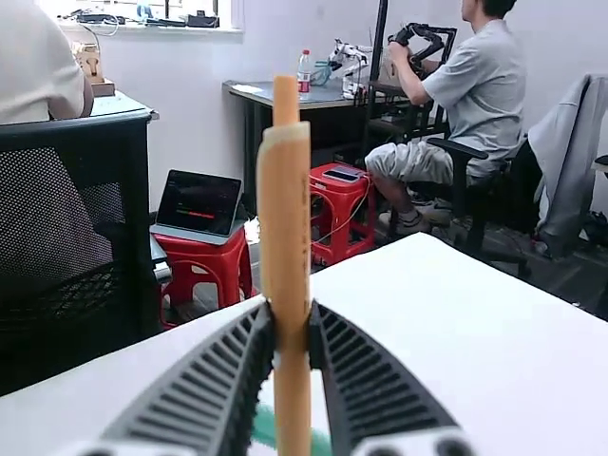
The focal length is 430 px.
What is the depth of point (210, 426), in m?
0.084
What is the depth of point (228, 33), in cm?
236.7
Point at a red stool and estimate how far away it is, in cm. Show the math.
Pixel: (343, 197)
Endpoints: (320, 214), (374, 212)
Span in pixels = √((374 − 320)² + (214 − 212)²) = 54 px
Actual span ≈ 26.4 cm
Depth = focal length × actual span / span in pixels = 430 × 26.4 / 54 = 210.2 cm
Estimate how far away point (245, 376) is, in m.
0.098
